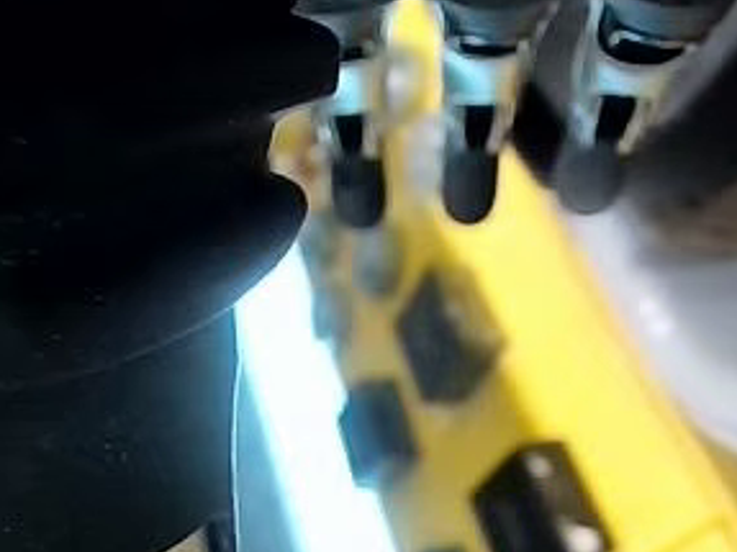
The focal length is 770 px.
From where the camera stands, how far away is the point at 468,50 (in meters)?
0.147

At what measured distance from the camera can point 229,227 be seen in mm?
64

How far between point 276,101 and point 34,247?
2.3 centimetres

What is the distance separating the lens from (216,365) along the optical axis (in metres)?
0.070

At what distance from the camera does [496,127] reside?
165 millimetres

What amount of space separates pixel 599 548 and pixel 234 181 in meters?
0.562

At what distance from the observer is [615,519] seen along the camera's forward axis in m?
0.546

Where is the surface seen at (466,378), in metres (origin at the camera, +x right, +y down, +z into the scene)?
(0.088, 0.093, 0.693)

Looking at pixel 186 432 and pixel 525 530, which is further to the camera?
pixel 525 530

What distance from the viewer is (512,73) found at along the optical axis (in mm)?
154

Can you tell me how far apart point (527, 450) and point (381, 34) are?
21.15 inches

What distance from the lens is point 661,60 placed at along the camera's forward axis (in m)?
0.137

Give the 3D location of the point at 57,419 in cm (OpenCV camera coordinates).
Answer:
(-2.4, 1.1, 6.0)

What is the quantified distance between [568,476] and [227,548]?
549mm

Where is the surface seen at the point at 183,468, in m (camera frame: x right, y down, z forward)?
(-0.017, 0.017, 0.069)

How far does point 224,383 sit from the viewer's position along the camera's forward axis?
0.236 ft

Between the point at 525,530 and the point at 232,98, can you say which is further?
the point at 525,530

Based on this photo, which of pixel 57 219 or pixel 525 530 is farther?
pixel 525 530

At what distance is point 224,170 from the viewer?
64 mm
